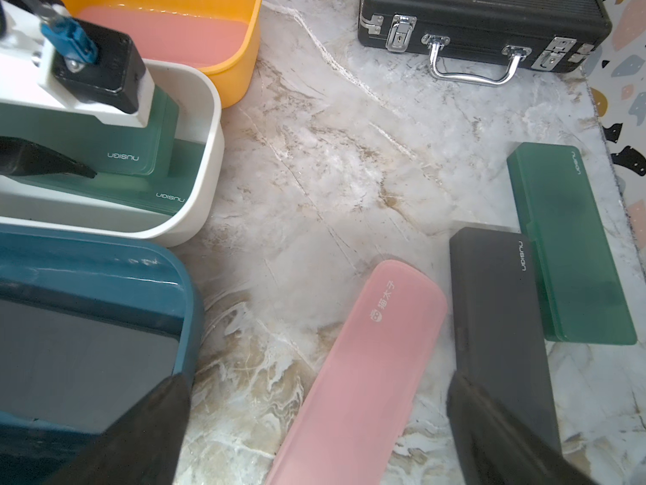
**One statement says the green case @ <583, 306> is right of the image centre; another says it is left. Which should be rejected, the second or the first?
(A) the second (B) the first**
(A) the second

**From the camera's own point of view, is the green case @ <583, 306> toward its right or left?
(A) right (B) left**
(A) right

